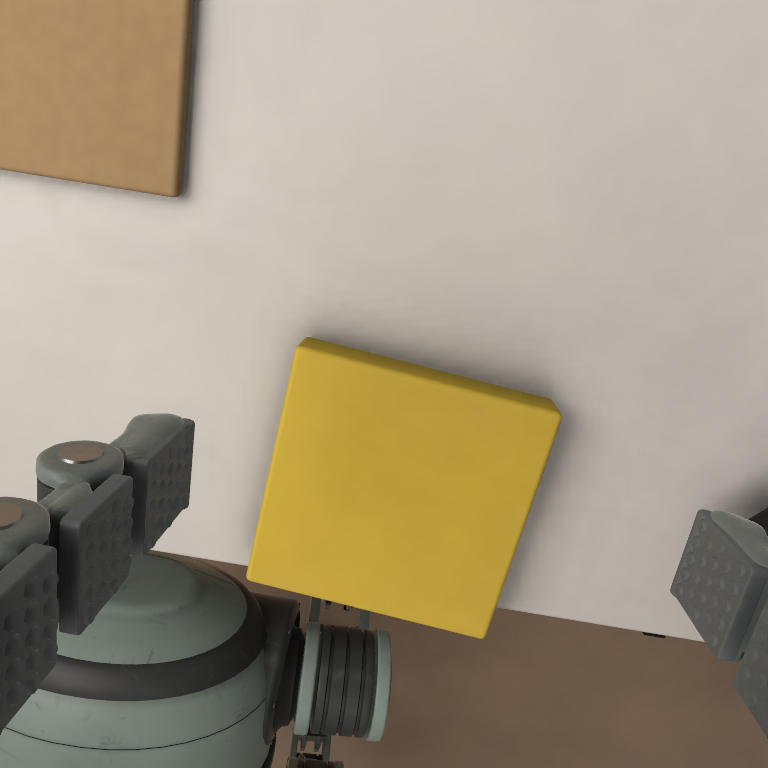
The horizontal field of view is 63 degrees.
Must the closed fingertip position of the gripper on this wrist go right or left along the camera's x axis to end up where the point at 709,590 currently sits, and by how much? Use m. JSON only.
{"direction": "right", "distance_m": 0.057}

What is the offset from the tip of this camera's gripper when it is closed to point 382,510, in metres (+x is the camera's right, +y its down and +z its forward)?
(-0.013, 0.015, 0.069)

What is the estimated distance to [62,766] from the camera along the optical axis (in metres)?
0.44

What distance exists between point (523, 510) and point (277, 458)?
8.5 cm

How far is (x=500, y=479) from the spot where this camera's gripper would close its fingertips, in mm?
69

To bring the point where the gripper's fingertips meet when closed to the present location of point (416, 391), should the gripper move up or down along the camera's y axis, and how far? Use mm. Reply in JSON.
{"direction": "up", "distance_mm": 26}

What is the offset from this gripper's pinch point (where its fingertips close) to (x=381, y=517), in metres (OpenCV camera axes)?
(-0.013, 0.018, 0.070)

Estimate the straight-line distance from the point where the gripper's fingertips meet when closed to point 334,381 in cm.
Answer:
7.0

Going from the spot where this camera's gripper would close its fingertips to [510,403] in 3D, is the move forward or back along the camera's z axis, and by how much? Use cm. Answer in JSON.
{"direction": "forward", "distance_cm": 5.7}

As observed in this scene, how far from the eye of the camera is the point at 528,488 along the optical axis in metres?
0.21

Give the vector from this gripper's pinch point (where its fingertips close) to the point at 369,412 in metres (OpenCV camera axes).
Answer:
(-0.017, -0.019, 0.060)

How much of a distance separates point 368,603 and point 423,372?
86mm

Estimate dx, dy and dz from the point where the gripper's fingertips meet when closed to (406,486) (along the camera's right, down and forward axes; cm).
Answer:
(-0.5, 0.6, 6.6)

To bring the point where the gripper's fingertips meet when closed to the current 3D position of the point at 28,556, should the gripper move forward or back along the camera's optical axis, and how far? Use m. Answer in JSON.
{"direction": "back", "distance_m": 0.057}

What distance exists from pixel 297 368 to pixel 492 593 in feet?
0.34

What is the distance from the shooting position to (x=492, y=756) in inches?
46.15

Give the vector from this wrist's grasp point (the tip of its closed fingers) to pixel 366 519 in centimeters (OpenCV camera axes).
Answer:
(-1.8, 1.8, 7.0)

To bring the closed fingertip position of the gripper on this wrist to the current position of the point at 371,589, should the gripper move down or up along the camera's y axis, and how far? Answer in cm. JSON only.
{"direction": "down", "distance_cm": 4.5}

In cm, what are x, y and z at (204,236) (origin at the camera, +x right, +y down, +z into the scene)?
(-6.1, -5.0, 21.2)

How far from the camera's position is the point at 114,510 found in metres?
0.11
